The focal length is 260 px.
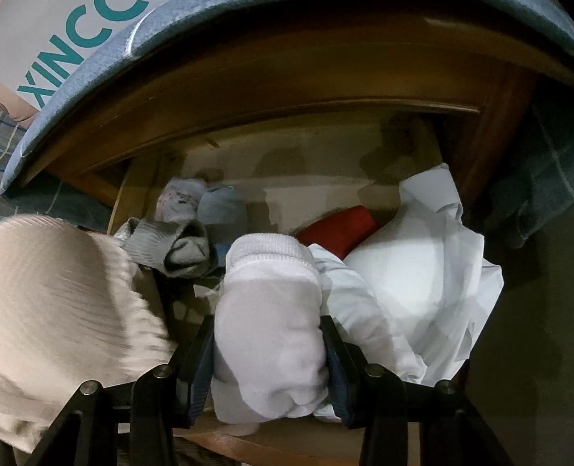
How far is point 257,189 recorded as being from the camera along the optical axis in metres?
0.31

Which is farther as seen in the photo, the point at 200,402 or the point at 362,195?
the point at 362,195

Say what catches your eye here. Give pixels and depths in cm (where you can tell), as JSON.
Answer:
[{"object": "blue rolled sock", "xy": [223, 207]}, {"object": "white rolled garment", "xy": [269, 332], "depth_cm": 9.4}]

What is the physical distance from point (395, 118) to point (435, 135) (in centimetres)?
7.5

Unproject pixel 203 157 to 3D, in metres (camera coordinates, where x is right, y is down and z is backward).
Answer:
(-0.120, -0.113, -0.350)

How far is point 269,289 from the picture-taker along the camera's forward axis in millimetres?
103

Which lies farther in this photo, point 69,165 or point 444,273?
point 69,165

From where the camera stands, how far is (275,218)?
0.29 m

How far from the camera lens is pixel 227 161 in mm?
335

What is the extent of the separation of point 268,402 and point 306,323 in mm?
37

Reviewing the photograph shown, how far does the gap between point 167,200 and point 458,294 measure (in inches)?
11.97

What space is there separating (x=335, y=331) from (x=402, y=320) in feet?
0.20

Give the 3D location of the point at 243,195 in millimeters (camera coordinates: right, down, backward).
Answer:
(-53, -47, -310)

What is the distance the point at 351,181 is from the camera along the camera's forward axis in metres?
0.28

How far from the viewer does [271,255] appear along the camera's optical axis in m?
0.11

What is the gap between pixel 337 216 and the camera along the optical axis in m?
0.22

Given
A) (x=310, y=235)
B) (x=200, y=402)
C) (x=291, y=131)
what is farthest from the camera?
(x=291, y=131)

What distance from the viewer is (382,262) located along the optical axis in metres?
0.15
